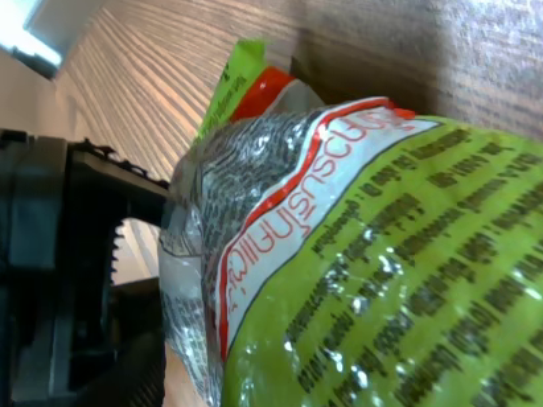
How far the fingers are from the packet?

5.0cm

